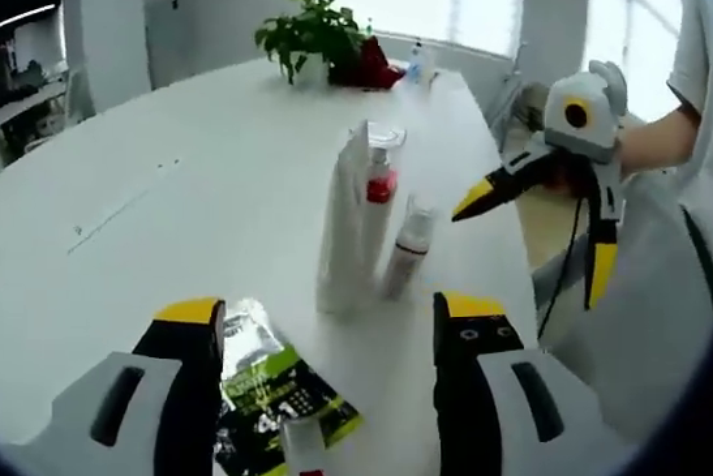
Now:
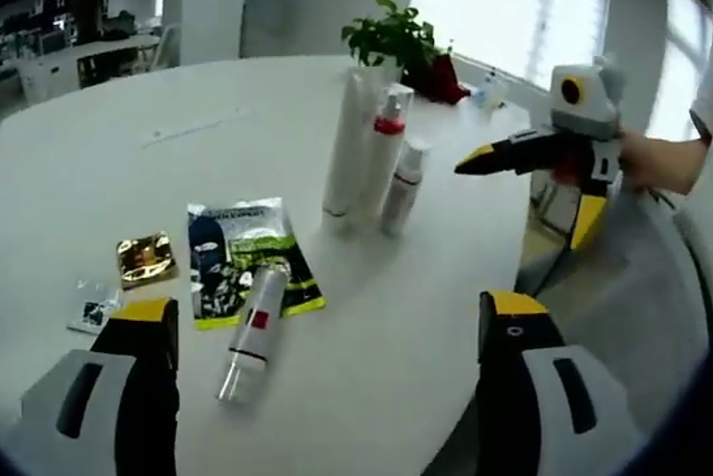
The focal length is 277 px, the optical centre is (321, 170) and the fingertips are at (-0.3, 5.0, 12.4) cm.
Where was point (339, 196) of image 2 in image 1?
[336, 286]
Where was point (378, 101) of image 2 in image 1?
[366, 162]
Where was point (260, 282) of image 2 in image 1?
[291, 440]
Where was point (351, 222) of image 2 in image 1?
[351, 303]
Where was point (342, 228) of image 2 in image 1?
[342, 312]
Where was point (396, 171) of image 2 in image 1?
[399, 239]
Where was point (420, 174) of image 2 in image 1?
[428, 241]
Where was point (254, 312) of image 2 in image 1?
[305, 474]
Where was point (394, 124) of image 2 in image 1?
[386, 184]
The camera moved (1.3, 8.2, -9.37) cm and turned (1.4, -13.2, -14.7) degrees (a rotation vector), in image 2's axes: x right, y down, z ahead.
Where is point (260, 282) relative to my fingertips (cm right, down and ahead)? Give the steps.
Same point in image 1: (291, 440)
Lens distortion: too large to triangulate
Estimated depth ≈ 21.2 cm
Right of the camera ≈ -5.1 cm
Down from the camera ≈ 9.2 cm
Offset = (right, down, depth) − fingertips = (-5.1, 9.2, 21.2) − (-0.3, 5.0, 12.4) = (-4.8, 4.2, 8.8) cm
Is that point where the fingertips would close? no
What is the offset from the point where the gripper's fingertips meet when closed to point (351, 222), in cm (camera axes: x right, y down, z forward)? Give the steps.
Same point in image 1: (351, 303)
Lens distortion: too large to triangulate
Estimated depth ≈ 32.1 cm
Right of the camera = (x − centre x) × depth / focal length = (351 − 321) × 32.1 / 277 = 3.5 cm
Down from the camera = (y − centre y) × depth / focal length = (222 − 170) × 32.1 / 277 = 6.0 cm
Offset = (right, down, depth) − fingertips = (3.5, 6.0, 32.1) − (-0.3, 5.0, 12.4) = (3.8, 1.0, 19.7) cm
Is that point where the fingertips would close? no
